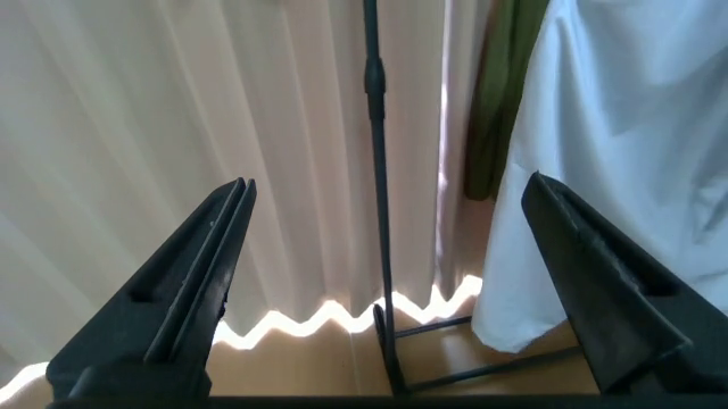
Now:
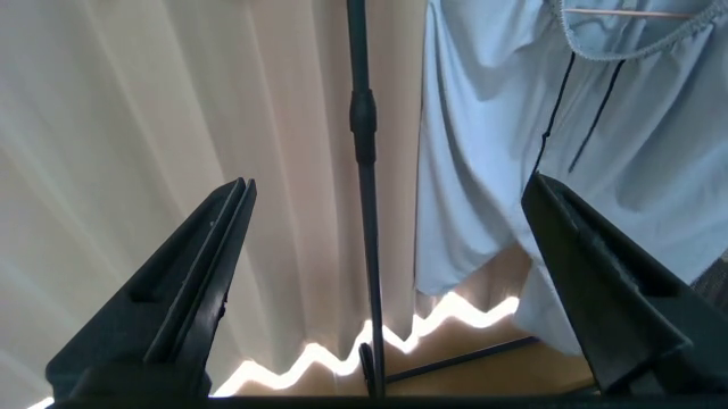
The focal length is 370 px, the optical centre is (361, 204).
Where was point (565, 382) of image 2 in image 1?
[562, 343]
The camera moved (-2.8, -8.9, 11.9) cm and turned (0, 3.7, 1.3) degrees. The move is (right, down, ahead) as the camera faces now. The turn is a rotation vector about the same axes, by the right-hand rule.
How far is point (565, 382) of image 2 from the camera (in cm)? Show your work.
In image 1: (562, 343)
Lens distortion: small
Without the rotation = (562, 343) rotated by (0, -3.7, -1.3) degrees = (535, 334)
Parallax in y = 334 - 382 = -48 px
Pixels from centre = 334 - 204 = 130 px
Depth = (focal length · move down - pixels from centre · move ahead) / parallax = (370 · (-8.9) - 130 · 11.9) / (-48) = (-3293 - 1547) / (-48) = -4840 / (-48) = 100.8 cm
